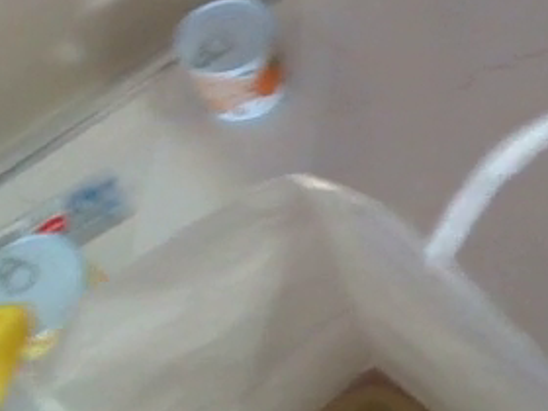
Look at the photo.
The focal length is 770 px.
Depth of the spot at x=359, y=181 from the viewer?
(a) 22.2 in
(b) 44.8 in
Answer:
(a) 22.2 in
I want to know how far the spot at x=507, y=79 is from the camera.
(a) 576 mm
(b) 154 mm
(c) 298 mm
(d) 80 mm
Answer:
(a) 576 mm
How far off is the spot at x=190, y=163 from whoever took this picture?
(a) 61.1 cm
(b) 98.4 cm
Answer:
(a) 61.1 cm
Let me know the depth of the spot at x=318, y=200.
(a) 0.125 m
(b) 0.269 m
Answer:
(b) 0.269 m
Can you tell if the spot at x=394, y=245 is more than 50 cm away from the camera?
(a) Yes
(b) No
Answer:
(b) No
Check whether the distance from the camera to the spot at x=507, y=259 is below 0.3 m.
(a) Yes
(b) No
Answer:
(b) No
